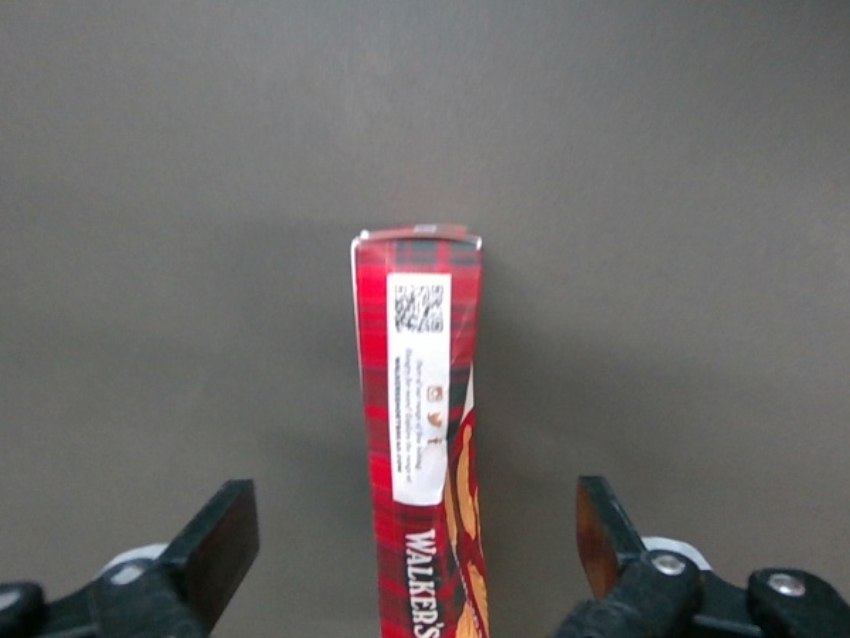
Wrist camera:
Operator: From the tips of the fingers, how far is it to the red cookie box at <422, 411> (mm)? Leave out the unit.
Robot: 22
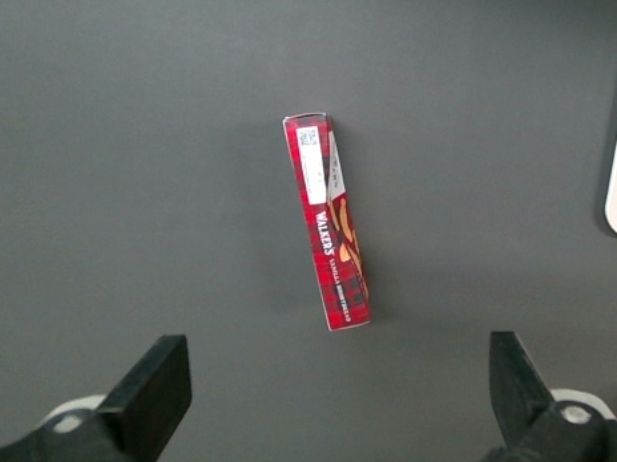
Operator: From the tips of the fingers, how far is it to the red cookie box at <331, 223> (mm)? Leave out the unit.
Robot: 332
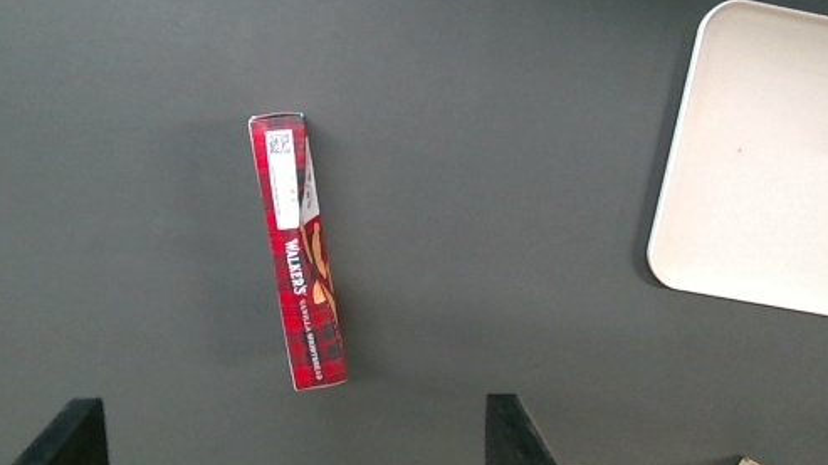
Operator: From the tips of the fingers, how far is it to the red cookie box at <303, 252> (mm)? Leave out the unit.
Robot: 327
